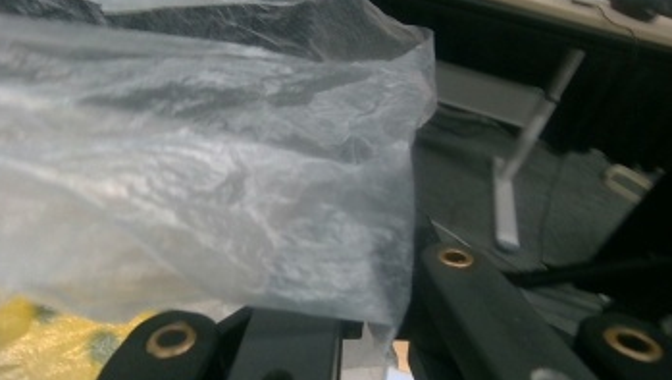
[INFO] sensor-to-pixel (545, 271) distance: 4.2 ft
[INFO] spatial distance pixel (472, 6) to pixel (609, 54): 1.0 ft
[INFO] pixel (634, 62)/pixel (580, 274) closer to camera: Pixel (634, 62)
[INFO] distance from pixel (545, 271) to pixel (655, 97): 2.7 ft
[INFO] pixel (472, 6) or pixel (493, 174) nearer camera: Pixel (472, 6)
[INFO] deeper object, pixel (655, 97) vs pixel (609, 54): Pixel (655, 97)
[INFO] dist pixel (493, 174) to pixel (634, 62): 2.7 ft
